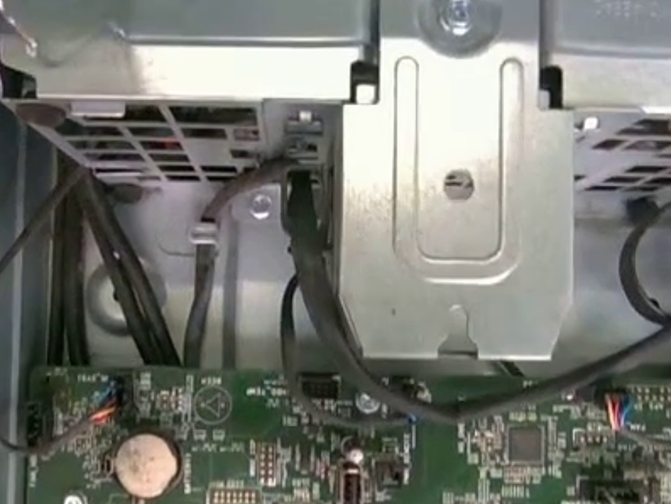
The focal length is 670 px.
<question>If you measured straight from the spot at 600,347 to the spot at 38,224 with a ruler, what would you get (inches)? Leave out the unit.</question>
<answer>7.5</answer>
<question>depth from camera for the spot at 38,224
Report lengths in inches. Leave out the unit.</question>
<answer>7.6</answer>
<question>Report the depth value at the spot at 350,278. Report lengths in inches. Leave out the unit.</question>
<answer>5.4</answer>
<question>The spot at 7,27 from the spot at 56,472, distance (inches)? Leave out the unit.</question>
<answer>5.4</answer>
